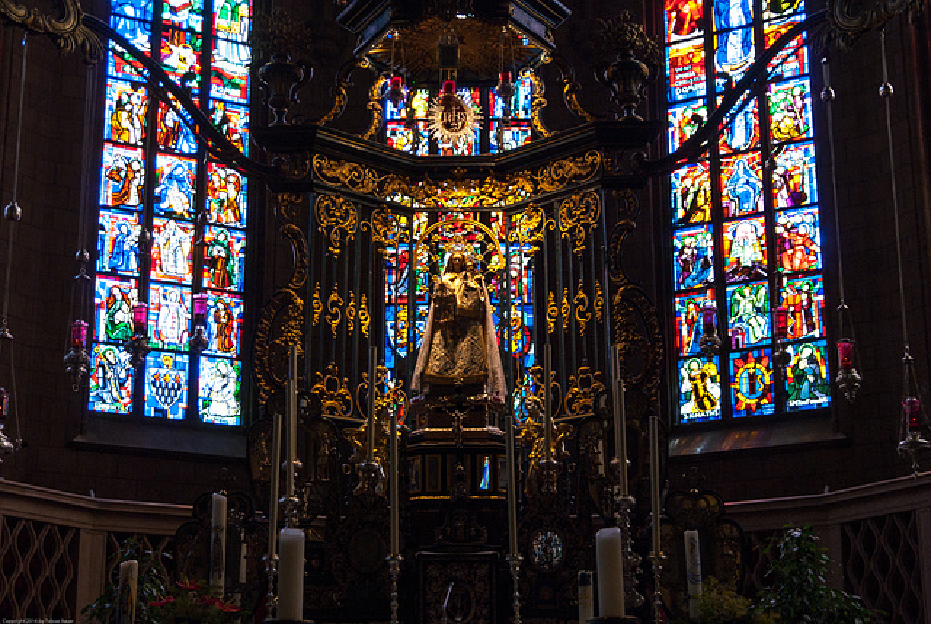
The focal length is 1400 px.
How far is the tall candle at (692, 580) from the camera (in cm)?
614.1
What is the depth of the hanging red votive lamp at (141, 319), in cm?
1065.6
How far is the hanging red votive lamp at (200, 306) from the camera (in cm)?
1046.1
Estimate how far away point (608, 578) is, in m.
5.262
